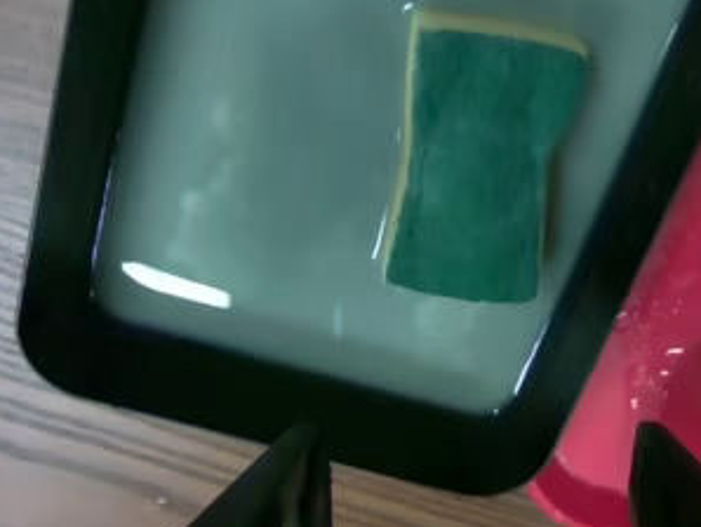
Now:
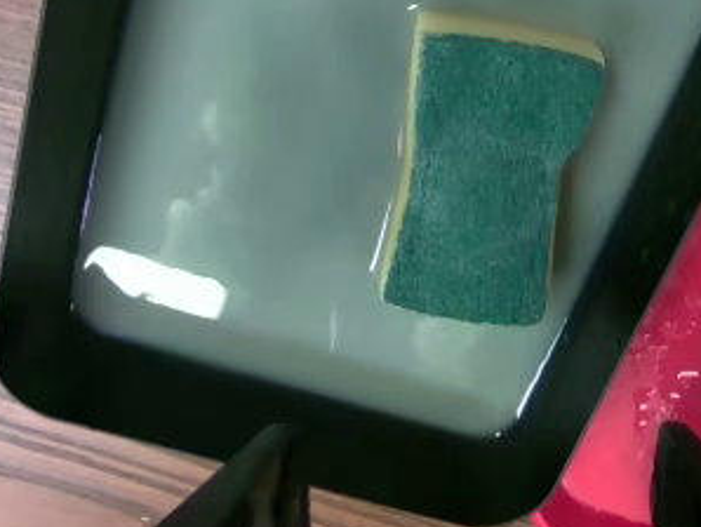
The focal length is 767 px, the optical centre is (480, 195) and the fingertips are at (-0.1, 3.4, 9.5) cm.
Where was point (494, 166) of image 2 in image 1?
[486, 153]
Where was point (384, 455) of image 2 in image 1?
[388, 431]
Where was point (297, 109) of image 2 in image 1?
[302, 105]
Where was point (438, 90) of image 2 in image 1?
[433, 83]
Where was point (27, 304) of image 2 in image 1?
[51, 294]
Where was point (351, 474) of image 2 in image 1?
[358, 449]
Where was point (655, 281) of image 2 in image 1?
[638, 259]
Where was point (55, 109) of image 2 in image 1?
[77, 108]
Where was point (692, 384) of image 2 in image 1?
[680, 361]
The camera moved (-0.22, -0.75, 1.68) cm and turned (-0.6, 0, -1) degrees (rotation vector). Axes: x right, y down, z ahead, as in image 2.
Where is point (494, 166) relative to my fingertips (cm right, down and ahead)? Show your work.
Match in image 1: (486, 153)
Lens distortion: small
Without the rotation = (486, 153) rotated by (0.6, 0, 1) degrees = (487, 145)
Shift in y = 145 - 166 = -21 px
Pixels from centre = 145 - 195 = -50 px
Depth = (focal length · move down - pixels from centre · move ahead) / shift = (767 · (-0.75) - (-50) · 1.68) / (-21) = (-575.25 - (-84)) / (-21) = -491.25 / (-21) = 23.4 cm
Right of the camera = (x - centre x) · depth / focal length = (494 - 480) · 23.4 / 767 = 0.4 cm
Down from the camera = (y - centre y) · depth / focal length = (166 - 195) · 23.4 / 767 = -0.9 cm
Offset = (right, down, depth) - fingertips = (0.4, -0.9, 23.4) - (-0.1, 3.4, 9.5) = (0.5, -4.3, 13.9) cm
Would closing now pinch that exact spot? no
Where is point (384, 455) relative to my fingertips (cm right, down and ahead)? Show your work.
Match in image 1: (388, 431)
Lens distortion: small
Without the rotation = (388, 431) rotated by (0.6, 0, 1) degrees = (384, 421)
Shift in y = 421 - 455 = -34 px
Pixels from centre = 421 - 195 = 226 px
Depth = (focal length · move down - pixels from centre · move ahead) / shift = (767 · (-0.75) - 226 · 1.68) / (-34) = (-575.25 - 379.68) / (-34) = -954.93 / (-34) = 28.1 cm
Right of the camera = (x - centre x) · depth / focal length = (384 - 480) · 28.1 / 767 = -3.5 cm
Down from the camera = (y - centre y) · depth / focal length = (455 - 195) · 28.1 / 767 = 9.5 cm
Offset = (right, down, depth) - fingertips = (-3.5, 9.5, 28.1) - (-0.1, 3.4, 9.5) = (-3.4, 6.1, 18.6) cm
Would closing now pinch that exact spot? no
